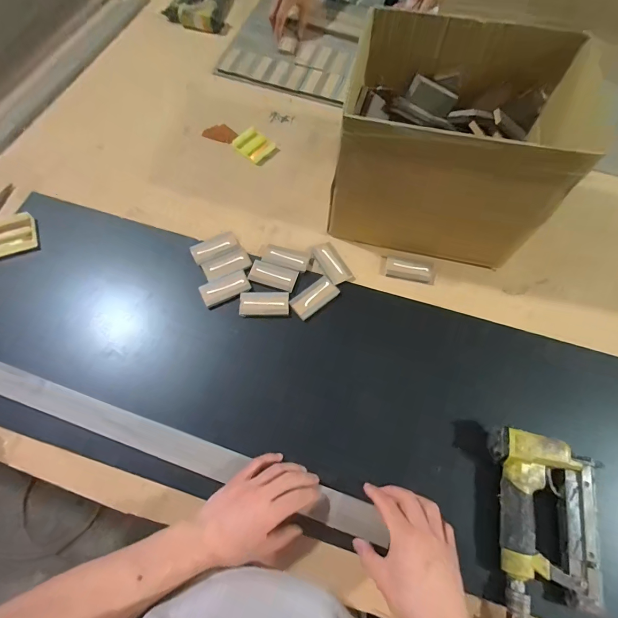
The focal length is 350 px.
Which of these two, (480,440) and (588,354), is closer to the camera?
(480,440)

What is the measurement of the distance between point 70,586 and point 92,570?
1.8 cm

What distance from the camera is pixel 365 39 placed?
1.848ft

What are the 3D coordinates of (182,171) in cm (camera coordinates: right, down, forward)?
(-27.8, -30.2, 76.5)

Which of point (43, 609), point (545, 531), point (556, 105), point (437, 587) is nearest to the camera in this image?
point (43, 609)

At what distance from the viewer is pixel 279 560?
0.431 meters

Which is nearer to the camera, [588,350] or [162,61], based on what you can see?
[588,350]

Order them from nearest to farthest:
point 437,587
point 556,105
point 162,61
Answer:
point 437,587 < point 556,105 < point 162,61

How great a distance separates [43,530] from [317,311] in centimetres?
127.3

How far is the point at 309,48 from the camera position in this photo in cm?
74.6

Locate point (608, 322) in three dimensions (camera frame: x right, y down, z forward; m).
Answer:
(0.485, 0.021, 0.562)

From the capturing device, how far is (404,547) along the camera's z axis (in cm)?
37.2

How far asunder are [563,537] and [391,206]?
506mm

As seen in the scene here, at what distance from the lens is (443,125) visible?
59.6 cm

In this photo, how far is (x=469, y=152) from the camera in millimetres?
483

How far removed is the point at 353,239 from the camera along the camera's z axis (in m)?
0.615

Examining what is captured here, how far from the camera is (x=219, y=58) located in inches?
28.97

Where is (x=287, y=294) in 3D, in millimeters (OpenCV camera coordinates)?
(-35, -25, 582)

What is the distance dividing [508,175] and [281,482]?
504mm

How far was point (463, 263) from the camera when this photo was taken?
23.47 inches

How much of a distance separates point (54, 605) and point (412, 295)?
56.3 cm

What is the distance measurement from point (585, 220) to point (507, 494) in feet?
1.697

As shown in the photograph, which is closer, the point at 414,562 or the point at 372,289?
the point at 414,562
